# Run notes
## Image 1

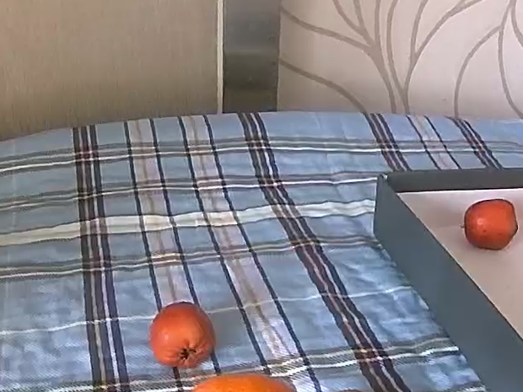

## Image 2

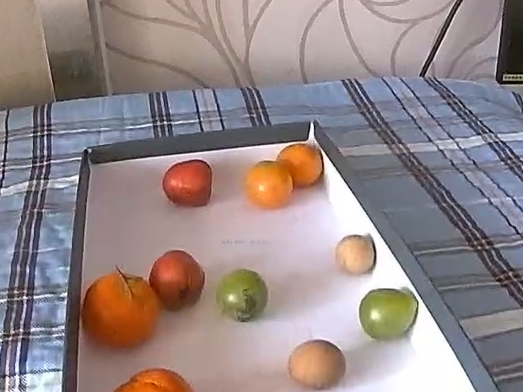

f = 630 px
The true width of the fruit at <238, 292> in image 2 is 27 mm.
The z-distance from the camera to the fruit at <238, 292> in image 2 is 326 mm.
